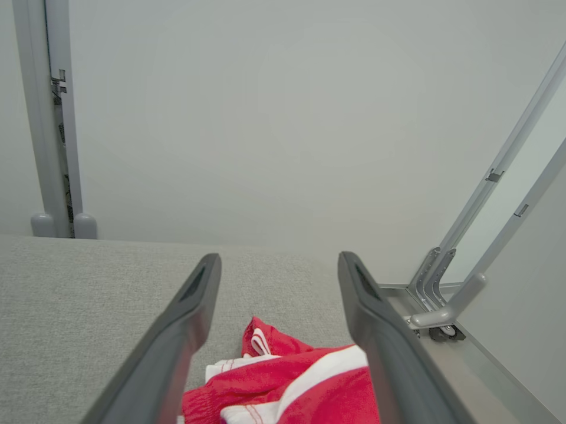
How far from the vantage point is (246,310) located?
0.946 ft

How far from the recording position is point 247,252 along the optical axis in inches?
15.41

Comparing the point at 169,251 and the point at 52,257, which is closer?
the point at 52,257

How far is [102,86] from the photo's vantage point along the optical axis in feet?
1.448

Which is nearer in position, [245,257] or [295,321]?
[295,321]

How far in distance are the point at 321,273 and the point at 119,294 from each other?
242mm

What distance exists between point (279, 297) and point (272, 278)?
0.112 feet

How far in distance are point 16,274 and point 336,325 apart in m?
0.313

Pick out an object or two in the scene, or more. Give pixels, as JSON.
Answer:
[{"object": "garment", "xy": [288, 383]}, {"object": "vertical post", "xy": [48, 119]}]

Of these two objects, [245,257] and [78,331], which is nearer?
[78,331]

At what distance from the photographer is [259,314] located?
0.288 metres

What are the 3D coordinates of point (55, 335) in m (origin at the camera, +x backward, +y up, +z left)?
(-0.208, -0.094, 0.175)

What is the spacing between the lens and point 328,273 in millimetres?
397

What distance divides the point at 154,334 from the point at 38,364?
19.6 centimetres

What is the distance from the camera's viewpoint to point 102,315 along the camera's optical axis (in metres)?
0.236

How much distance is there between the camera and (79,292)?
9.89 inches

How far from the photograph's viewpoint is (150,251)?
1.097ft

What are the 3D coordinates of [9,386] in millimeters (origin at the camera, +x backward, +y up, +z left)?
(-169, -113, 178)
